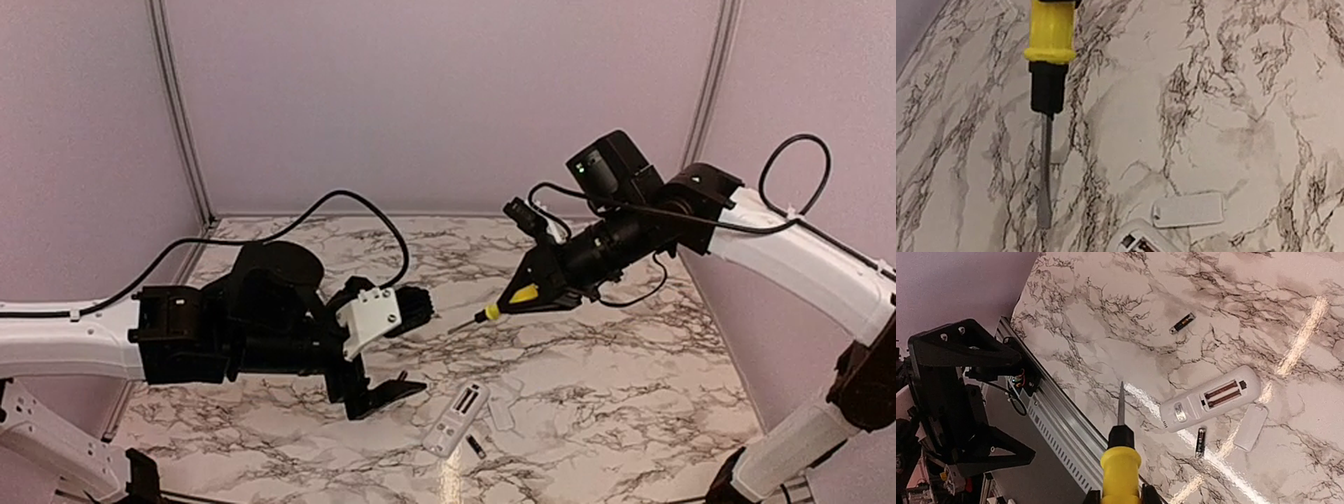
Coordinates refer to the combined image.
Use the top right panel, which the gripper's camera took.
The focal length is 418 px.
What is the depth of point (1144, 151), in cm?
39.5
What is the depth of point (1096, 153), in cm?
41.2
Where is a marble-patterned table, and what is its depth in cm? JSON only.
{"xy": [1269, 26], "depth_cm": 42.3}
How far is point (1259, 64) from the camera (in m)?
0.401
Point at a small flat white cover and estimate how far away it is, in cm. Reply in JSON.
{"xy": [1189, 210], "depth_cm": 34.5}
